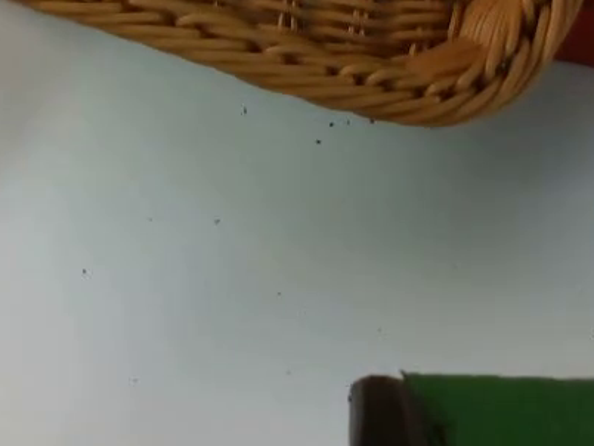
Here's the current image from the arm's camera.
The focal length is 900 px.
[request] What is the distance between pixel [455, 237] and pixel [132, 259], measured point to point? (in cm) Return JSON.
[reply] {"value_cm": 10.8}
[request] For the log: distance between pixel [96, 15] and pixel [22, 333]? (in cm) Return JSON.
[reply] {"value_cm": 11.5}
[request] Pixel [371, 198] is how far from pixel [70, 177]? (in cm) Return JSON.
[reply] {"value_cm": 10.4}
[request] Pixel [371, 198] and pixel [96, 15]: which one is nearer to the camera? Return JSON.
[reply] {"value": "pixel [96, 15]"}
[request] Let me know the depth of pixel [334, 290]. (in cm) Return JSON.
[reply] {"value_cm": 29.7}
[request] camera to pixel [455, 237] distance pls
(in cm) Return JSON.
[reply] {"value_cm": 29.6}
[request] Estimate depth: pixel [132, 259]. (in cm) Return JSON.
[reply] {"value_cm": 30.4}
